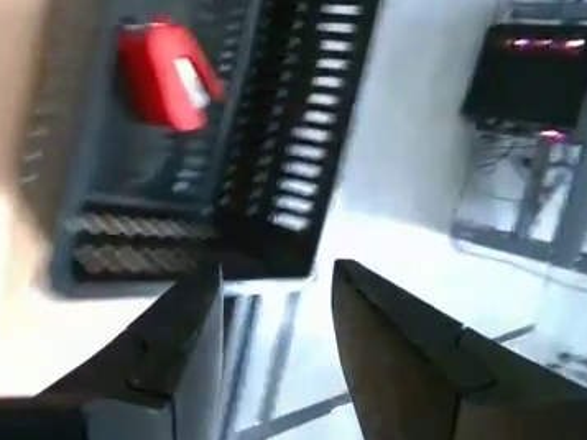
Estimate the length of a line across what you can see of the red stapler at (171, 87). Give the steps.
Actual span: about 3.8 cm
Opposite edges: (155, 18), (183, 132)
Span in pixels = sqrt((183 - 155)^2 + (132 - 18)^2) = 117 px
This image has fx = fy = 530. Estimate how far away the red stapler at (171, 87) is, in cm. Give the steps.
Depth = focal length * actual span / span in pixels = 530 * 3.8 / 117 = 17.2 cm
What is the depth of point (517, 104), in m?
2.330
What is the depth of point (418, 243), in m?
2.370
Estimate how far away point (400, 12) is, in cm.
191.0
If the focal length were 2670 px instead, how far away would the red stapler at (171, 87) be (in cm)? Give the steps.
Depth = focal length * actual span / span in pixels = 2670 * 3.8 / 117 = 86.7 cm
